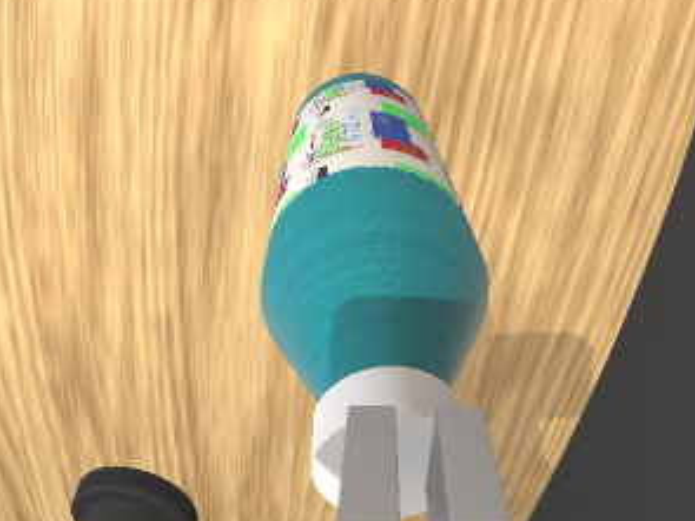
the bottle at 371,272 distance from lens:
13.5 cm
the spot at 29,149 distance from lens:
27.8 cm
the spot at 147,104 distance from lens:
27.0 cm
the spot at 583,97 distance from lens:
27.1 cm
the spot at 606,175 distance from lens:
29.0 cm
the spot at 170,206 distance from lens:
29.5 cm
